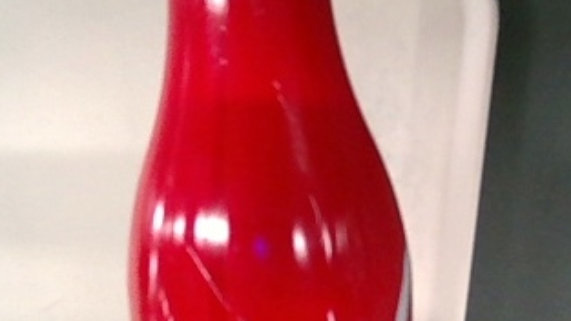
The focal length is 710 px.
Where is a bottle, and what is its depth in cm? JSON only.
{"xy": [270, 267], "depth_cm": 10.5}
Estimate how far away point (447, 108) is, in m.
0.238
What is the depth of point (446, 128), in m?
0.239
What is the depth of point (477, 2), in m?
0.231
